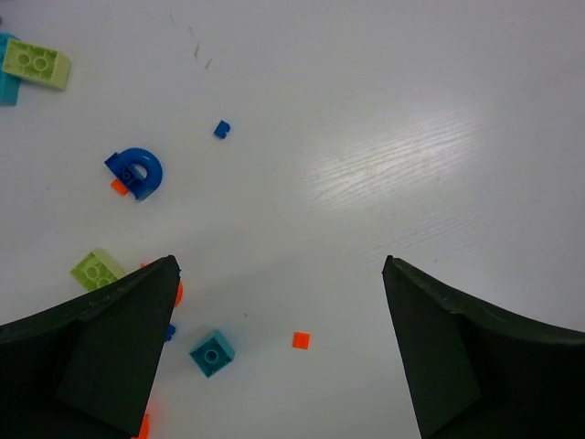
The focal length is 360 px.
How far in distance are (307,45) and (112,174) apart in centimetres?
23.9

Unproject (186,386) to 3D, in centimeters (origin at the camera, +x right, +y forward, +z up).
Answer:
(-11.5, 37.1, -17.4)

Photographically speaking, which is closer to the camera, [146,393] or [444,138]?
[146,393]

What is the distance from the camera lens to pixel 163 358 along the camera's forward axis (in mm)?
369

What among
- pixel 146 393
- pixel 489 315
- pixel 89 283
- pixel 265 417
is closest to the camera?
pixel 489 315

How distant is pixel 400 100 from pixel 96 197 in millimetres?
329

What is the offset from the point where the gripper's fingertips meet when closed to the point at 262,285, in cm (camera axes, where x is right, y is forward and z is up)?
(-2.8, 22.3, -5.0)

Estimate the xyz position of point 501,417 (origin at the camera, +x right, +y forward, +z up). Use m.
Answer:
(0.040, 0.069, -0.039)

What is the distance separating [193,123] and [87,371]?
0.316 metres

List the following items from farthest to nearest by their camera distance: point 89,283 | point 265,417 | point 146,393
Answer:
1. point 265,417
2. point 89,283
3. point 146,393

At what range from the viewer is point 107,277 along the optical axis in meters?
0.347

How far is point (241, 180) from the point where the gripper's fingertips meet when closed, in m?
0.232

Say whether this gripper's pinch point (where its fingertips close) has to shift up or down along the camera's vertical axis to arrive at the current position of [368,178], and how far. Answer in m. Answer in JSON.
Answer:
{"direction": "up", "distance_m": 0.061}

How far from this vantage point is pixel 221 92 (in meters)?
0.366

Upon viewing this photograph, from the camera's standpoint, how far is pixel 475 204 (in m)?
0.379

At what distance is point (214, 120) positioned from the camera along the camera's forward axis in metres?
0.366

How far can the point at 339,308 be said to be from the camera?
37.5 centimetres

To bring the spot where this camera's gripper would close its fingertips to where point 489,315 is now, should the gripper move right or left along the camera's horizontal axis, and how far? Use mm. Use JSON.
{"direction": "right", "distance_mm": 52}

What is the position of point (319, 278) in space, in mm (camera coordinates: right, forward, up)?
(25, 374, -61)

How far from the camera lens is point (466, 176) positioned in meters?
0.378

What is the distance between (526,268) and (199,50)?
41.4 centimetres

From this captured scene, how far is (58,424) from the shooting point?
76 mm

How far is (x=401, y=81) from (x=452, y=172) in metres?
0.109

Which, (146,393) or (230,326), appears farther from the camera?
(230,326)

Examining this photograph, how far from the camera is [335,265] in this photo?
37.4cm

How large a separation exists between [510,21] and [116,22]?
41.0 cm

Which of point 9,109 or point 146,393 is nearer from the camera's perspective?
point 146,393
